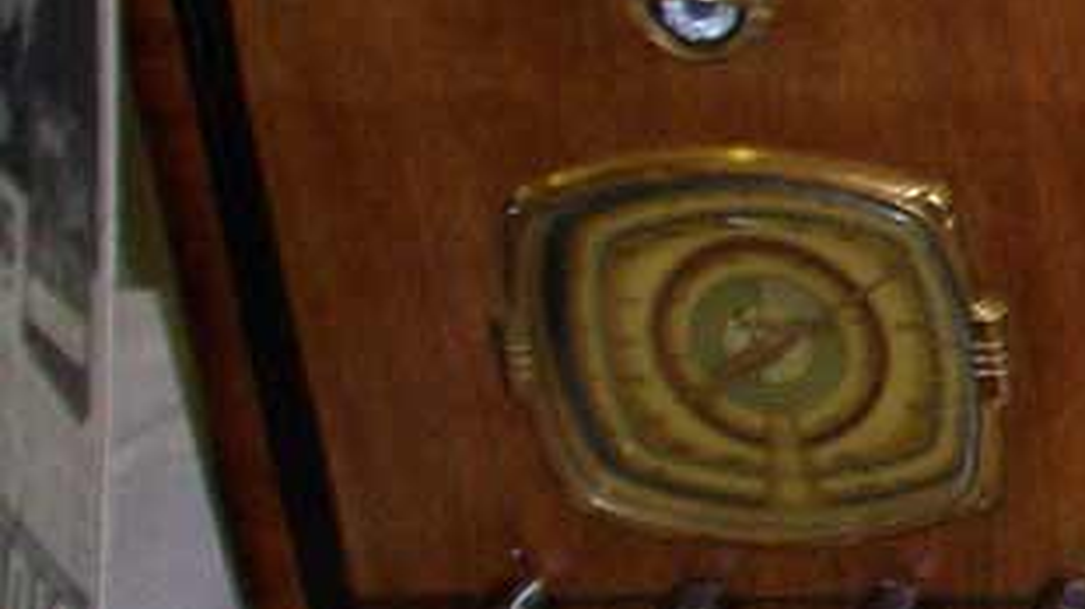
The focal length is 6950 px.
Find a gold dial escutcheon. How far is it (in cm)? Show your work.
Position in the image: (754, 344)
Edge pixels: (509, 278), (999, 411)
Size in the image = sqrt((999 - 509)**2 + (411 - 278)**2) = 508 px
Real size ~ 15.3 cm
Distance from the camera = focal length * real size / size in the image = 6950 * 15.3 / 508 = 209.3 cm
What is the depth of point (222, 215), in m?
2.13
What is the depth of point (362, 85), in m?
2.10
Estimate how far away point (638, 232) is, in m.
2.09
